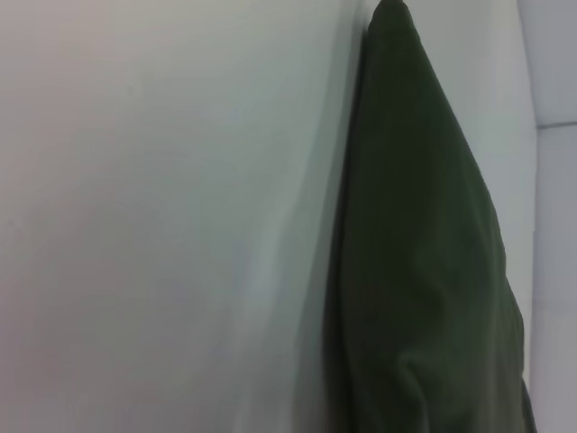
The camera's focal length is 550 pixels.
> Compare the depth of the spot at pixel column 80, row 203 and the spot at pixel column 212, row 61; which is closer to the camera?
The spot at pixel column 80, row 203.
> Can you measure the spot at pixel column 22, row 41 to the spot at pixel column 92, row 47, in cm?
1.7 centimeters.
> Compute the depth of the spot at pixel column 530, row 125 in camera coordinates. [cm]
95.6 centimeters.
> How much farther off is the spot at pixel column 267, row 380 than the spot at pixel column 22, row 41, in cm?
7.0 centimeters.
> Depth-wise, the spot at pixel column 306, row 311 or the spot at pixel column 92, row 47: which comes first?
The spot at pixel column 92, row 47.
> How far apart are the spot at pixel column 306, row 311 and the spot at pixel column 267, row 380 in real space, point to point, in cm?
3.4 centimeters.
